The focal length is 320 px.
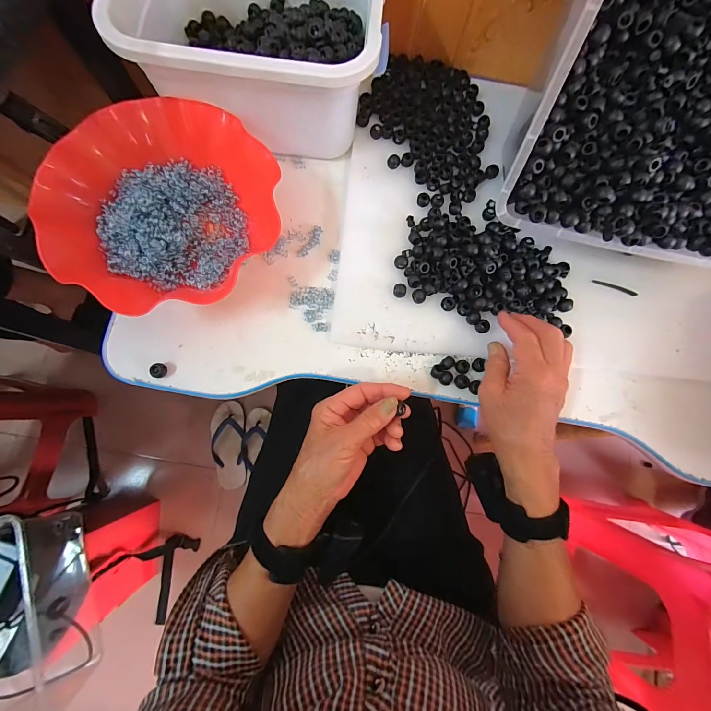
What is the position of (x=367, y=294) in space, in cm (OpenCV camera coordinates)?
(1.4, -6.9, 36.7)

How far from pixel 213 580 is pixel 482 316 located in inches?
15.31

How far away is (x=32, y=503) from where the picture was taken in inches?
31.48

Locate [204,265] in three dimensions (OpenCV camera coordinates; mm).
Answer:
(-164, -98, 352)

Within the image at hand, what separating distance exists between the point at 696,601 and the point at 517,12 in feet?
2.873

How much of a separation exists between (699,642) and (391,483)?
1.938 ft

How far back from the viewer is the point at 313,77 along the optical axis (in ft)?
0.995

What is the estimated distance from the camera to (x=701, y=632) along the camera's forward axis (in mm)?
509

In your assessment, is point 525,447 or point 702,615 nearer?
point 525,447

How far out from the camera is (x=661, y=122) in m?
0.298

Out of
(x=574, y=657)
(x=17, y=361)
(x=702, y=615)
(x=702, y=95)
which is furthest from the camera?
(x=17, y=361)

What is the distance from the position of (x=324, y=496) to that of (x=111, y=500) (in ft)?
3.025

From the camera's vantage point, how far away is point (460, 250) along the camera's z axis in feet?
1.168

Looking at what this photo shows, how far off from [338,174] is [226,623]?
0.487 meters

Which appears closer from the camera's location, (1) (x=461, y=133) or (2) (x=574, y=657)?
(2) (x=574, y=657)

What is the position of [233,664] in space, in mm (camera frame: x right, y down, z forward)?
(-105, 268, 281)

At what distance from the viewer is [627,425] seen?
36.7cm

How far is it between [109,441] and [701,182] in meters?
1.362

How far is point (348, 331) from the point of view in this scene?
36.0 cm

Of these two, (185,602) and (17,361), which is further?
(17,361)

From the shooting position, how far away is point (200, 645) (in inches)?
11.14

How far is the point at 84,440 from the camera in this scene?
0.934m

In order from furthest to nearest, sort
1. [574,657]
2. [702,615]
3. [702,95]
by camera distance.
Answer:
1. [702,615]
2. [702,95]
3. [574,657]
